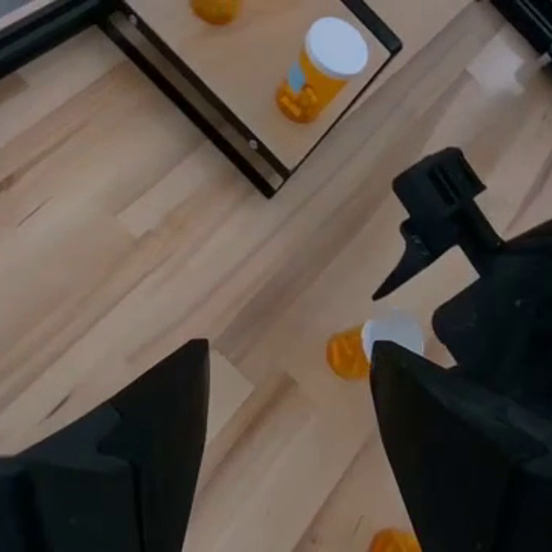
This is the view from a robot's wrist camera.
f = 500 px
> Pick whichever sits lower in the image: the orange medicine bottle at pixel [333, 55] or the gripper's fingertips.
the gripper's fingertips
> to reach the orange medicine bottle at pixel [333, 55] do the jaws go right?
yes
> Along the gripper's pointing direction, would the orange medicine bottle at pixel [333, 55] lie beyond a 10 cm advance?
yes
